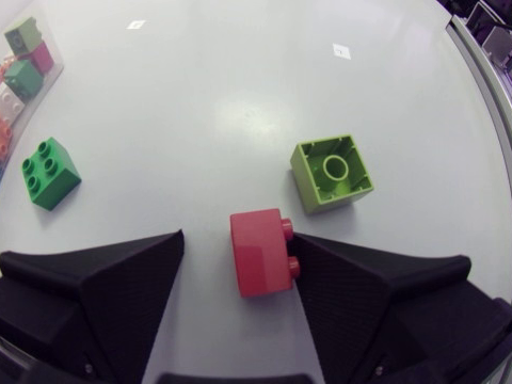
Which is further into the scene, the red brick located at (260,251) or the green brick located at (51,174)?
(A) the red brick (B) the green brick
(B)
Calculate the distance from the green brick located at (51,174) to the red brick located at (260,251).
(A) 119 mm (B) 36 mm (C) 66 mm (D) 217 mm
(A)
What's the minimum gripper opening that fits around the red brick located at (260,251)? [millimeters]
19 mm
